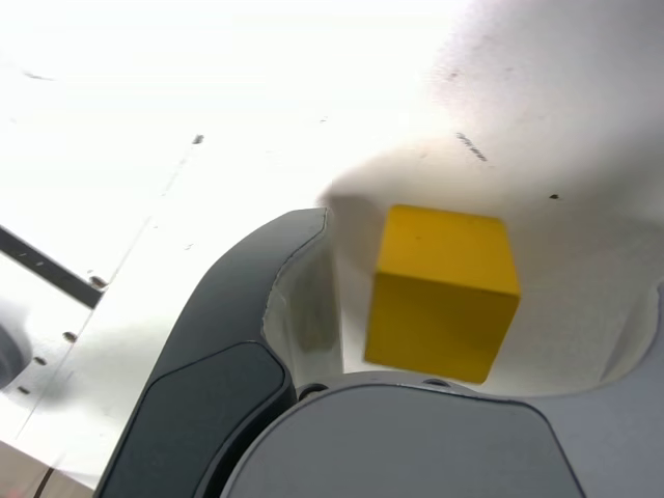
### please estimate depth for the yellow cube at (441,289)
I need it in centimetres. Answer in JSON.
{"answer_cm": 11.2}

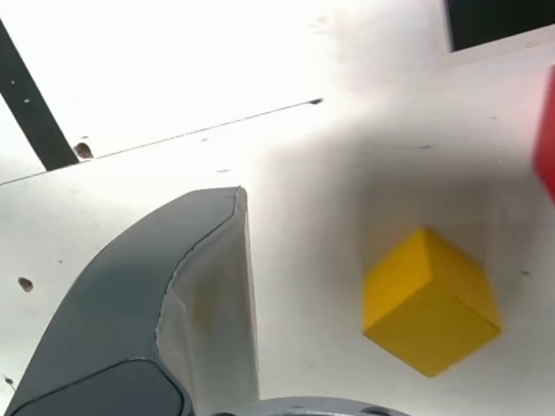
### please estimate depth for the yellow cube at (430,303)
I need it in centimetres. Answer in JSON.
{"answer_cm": 20.8}

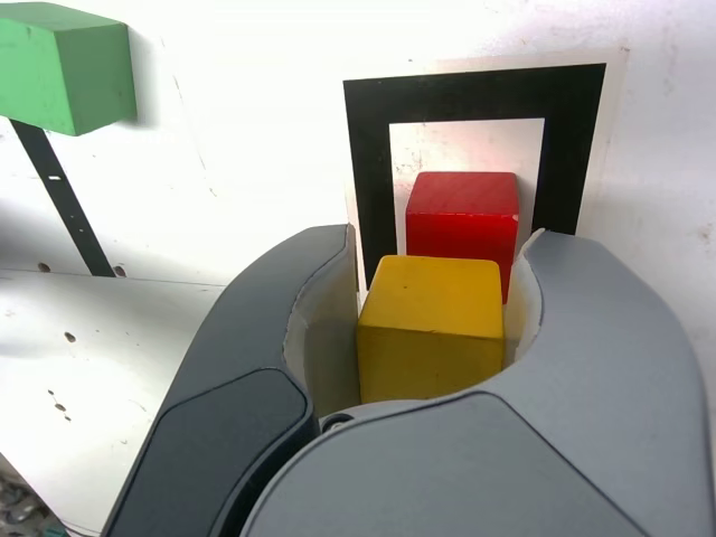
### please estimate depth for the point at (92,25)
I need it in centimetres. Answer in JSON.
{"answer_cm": 17.5}

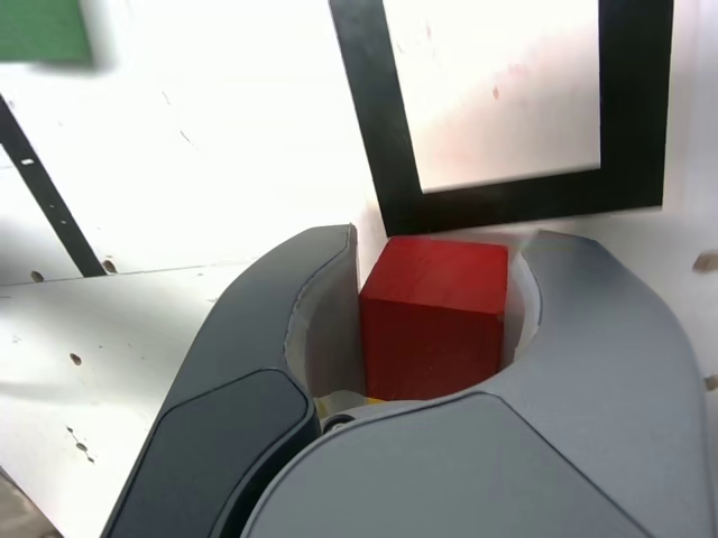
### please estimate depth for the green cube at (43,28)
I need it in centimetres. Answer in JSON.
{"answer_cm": 16.0}

